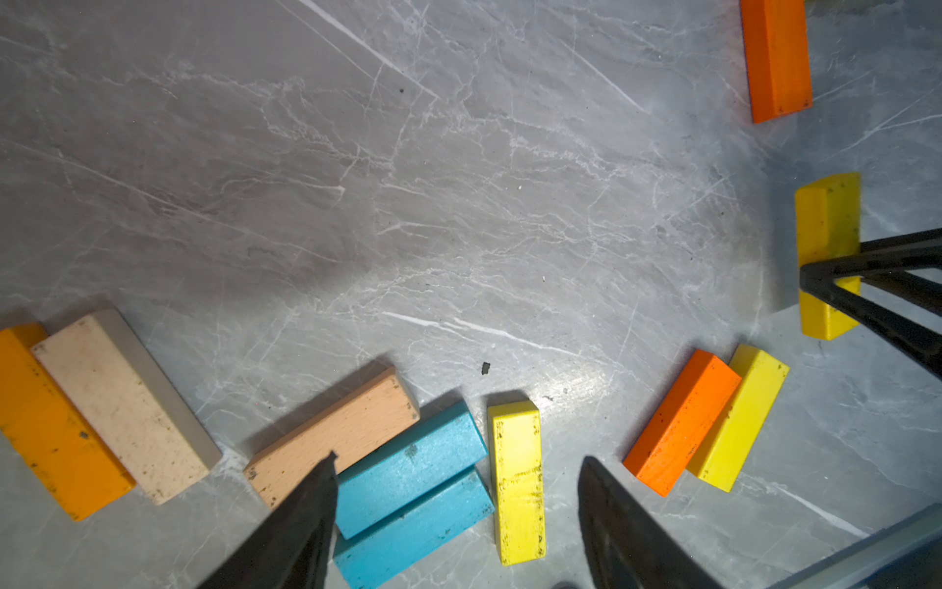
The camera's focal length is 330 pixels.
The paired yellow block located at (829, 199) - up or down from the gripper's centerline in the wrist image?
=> Up.
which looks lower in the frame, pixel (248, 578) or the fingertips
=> Pixel (248, 578).
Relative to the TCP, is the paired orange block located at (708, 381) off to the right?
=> Yes.
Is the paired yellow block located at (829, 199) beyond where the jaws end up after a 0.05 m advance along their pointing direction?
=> Yes.
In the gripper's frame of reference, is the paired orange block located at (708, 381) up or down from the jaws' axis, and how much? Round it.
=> 0.06 m down.
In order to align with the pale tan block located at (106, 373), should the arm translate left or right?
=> Left.
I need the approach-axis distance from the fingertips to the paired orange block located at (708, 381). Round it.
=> 0.10 m.
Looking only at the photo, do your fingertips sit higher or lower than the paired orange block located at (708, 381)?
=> Lower.
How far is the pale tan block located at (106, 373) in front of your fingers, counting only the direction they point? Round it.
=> 0.06 m.
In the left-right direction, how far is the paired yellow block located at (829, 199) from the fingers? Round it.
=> 0.21 m right.
